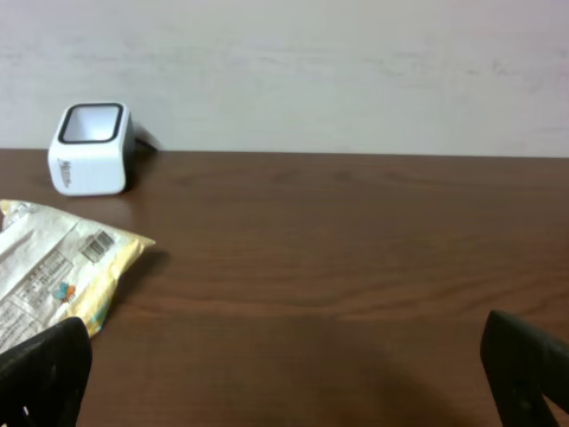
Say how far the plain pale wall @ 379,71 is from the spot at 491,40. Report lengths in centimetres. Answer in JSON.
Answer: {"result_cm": 14.8}
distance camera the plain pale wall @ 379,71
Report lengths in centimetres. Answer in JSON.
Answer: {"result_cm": 53.1}
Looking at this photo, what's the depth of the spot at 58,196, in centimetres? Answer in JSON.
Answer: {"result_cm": 47.6}
